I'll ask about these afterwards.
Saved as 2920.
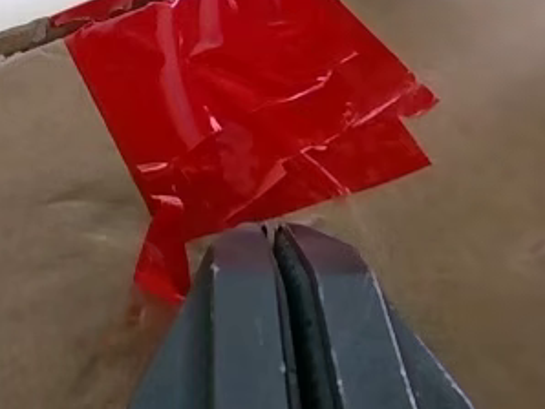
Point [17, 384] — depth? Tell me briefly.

Depth: 94 mm.

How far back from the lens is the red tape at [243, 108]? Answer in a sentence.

I'd say 126 mm.

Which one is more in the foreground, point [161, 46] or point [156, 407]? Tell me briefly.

Going with point [156, 407].

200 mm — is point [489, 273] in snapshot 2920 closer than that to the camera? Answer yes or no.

yes

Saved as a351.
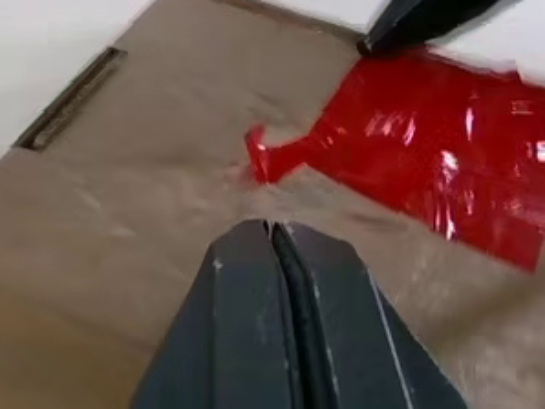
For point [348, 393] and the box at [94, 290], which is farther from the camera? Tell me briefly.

Probably the box at [94, 290].

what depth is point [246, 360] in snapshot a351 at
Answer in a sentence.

It's about 63 mm away.

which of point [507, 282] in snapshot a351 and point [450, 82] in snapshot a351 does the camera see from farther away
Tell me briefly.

Point [450, 82] in snapshot a351.

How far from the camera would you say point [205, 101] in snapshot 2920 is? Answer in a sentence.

It's about 125 mm away.

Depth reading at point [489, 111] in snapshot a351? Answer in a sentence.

The camera is 141 mm from point [489, 111] in snapshot a351.

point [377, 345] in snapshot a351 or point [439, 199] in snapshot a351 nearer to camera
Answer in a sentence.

That would be point [377, 345] in snapshot a351.

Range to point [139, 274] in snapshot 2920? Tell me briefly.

105 mm, roughly.

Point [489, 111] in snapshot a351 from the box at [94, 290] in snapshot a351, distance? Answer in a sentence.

They're about 83 mm apart.

